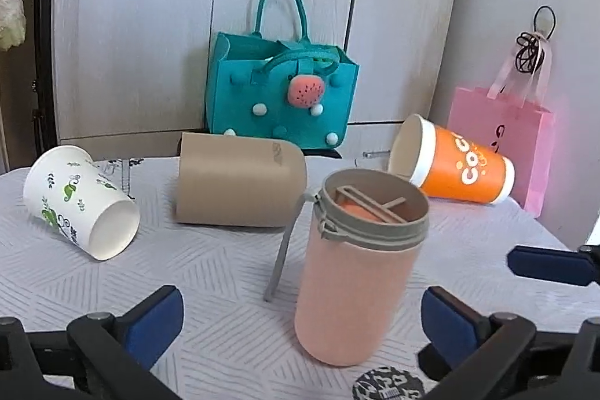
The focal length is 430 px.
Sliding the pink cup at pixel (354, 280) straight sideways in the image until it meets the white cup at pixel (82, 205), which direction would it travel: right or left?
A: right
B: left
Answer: B
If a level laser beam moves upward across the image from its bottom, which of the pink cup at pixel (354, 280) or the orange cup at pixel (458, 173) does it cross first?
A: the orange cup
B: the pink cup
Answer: B
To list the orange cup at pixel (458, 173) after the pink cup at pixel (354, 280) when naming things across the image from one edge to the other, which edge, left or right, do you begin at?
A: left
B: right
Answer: A
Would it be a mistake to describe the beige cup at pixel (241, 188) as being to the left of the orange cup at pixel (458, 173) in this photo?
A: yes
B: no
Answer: B
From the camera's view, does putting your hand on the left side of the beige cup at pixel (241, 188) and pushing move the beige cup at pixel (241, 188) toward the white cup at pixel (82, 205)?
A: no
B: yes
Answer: A
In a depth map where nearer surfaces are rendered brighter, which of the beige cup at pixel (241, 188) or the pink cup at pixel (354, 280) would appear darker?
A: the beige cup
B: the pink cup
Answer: A
